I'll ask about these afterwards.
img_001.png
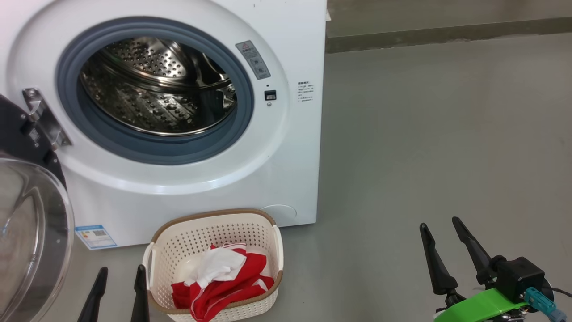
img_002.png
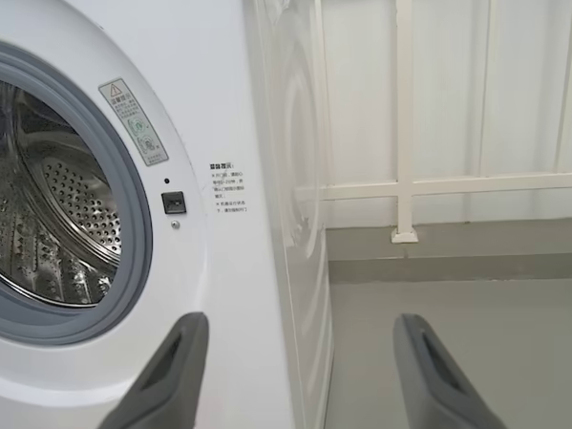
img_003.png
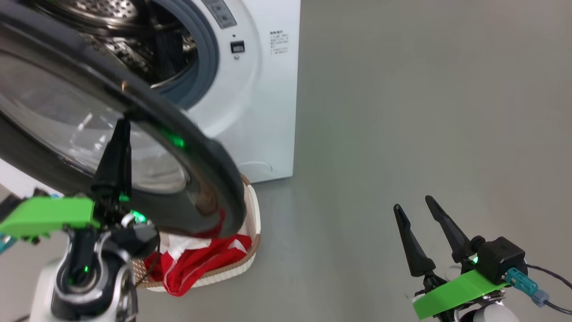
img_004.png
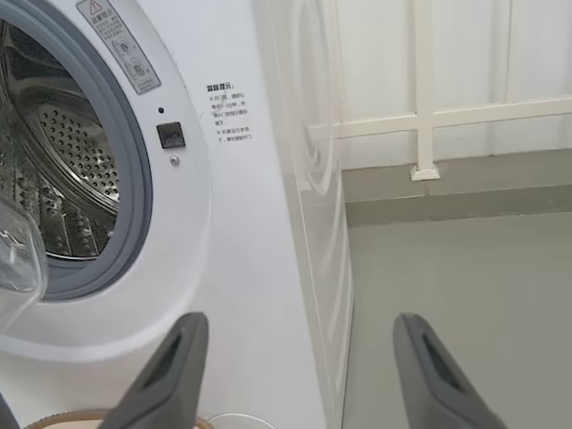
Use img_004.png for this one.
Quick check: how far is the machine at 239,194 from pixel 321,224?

19.2 centimetres

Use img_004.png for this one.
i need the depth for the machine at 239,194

42.9 centimetres

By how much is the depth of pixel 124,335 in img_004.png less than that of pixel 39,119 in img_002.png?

31.1 centimetres

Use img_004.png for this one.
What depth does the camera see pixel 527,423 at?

62.1 centimetres

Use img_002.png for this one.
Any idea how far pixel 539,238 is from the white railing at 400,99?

55.7 centimetres

